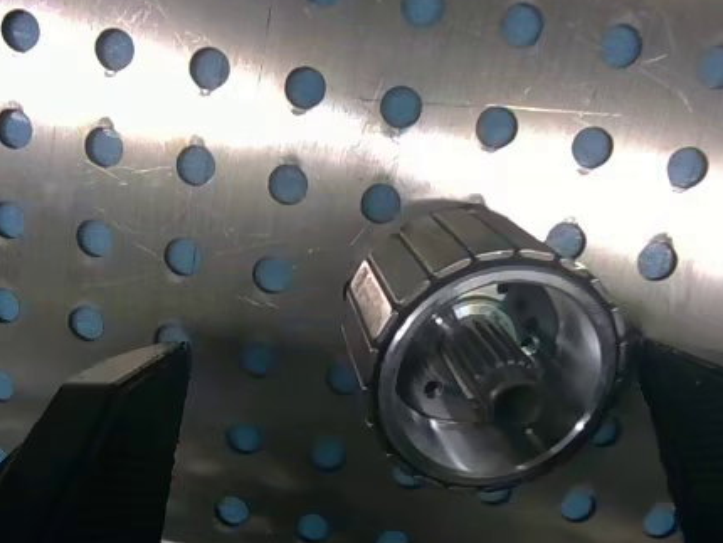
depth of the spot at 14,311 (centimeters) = 11.9
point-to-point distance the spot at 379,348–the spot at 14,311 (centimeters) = 7.0
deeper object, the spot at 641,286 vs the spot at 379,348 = spot at 641,286
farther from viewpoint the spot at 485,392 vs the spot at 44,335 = spot at 44,335
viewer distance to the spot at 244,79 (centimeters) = 11.1
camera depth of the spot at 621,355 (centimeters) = 9.9
